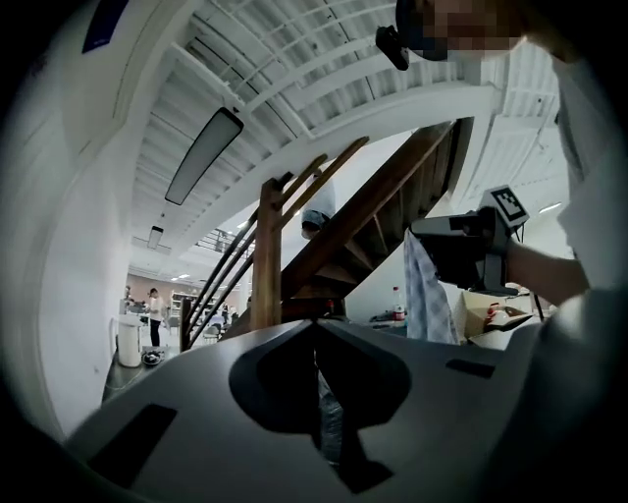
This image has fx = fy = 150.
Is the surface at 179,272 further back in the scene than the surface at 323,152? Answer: yes
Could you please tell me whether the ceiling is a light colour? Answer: Yes, it's white.
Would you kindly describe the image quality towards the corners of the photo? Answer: The corners fade to black, with strong fisheye distortion around the edges.
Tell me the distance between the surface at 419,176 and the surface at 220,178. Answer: Roughly 1961 mm.
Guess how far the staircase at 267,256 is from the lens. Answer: Approximately 1006 mm.
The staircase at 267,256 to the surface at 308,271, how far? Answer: Around 305 mm.
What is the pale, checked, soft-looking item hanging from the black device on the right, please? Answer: A piece of cloth
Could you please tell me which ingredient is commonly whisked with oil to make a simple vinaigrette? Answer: Vinegar
